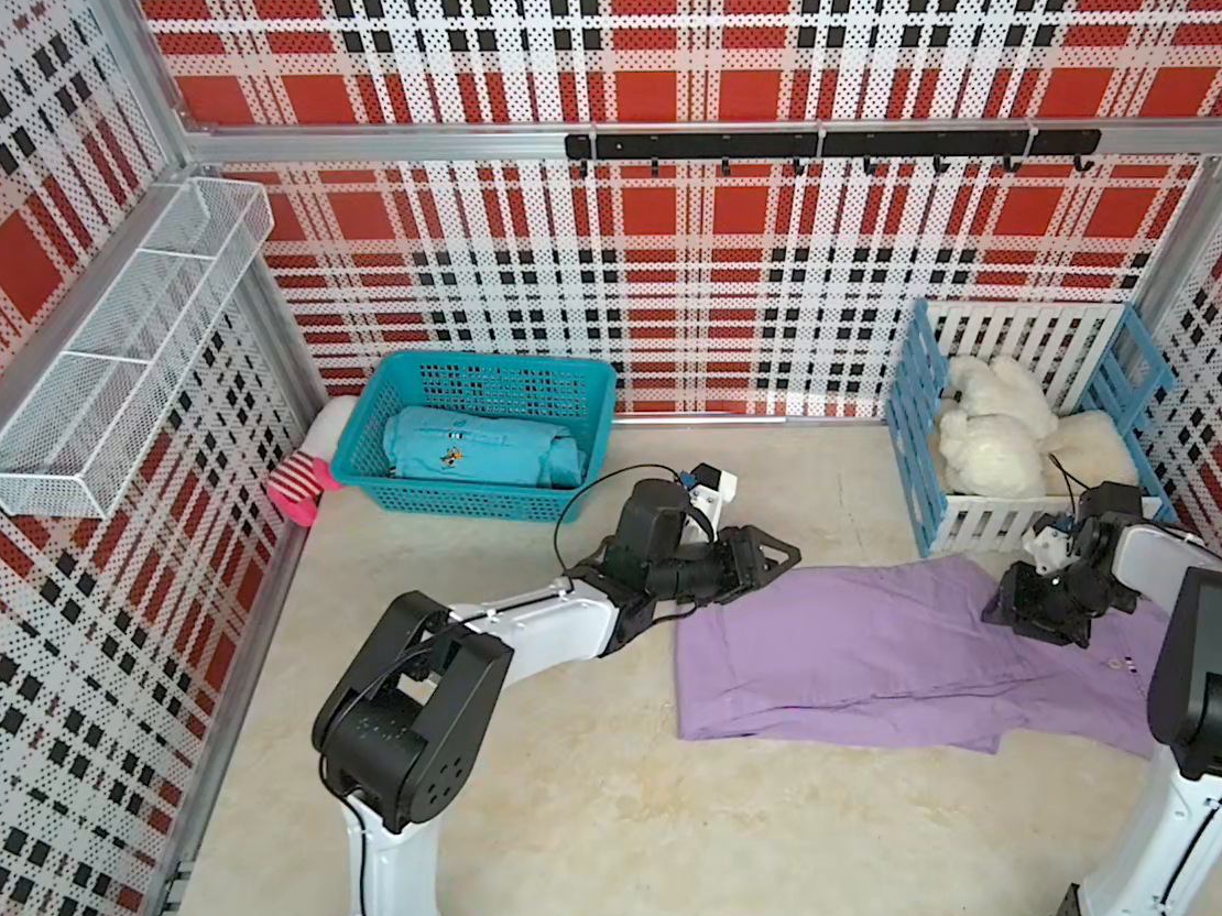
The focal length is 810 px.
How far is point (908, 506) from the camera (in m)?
1.126
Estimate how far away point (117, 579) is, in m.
0.826
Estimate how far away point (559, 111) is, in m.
0.912
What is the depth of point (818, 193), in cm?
99.7
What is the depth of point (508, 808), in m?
0.872
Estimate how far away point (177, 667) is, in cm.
92.6
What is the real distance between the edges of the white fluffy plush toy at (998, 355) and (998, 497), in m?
0.242
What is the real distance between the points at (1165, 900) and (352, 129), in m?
1.071
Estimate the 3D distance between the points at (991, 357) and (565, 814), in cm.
82.5
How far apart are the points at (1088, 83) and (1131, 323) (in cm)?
35.0
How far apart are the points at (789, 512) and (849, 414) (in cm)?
23.5
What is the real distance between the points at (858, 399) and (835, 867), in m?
0.700
